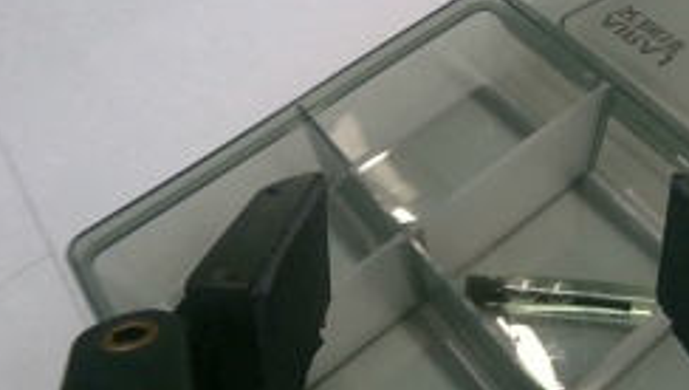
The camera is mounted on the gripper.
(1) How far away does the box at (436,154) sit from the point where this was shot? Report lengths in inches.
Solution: 7.6 inches from the camera.
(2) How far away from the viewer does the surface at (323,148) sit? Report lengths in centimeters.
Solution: Around 16.0 centimeters.
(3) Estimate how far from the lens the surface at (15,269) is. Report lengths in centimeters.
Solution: Estimated at 20.3 centimeters.
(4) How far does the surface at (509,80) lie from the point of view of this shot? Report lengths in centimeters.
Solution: It's roughly 20.0 centimeters from the lens.
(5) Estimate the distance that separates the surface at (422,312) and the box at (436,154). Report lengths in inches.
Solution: Somewhere around 2.1 inches.
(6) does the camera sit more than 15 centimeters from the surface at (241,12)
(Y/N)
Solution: Y
